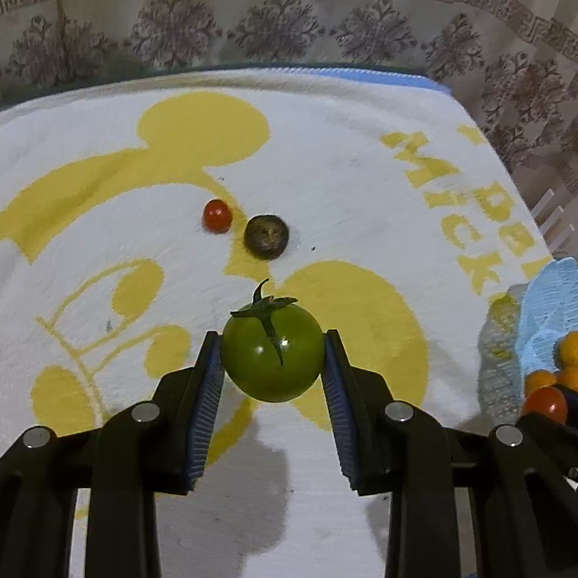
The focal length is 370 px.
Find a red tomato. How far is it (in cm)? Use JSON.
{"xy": [545, 404], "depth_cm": 12.2}
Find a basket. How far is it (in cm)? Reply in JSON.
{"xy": [572, 306], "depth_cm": 29.8}
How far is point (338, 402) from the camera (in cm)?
9.1
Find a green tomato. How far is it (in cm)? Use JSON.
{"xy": [273, 358], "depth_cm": 10.4}
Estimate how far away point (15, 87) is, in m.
0.435
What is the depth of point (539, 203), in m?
0.931
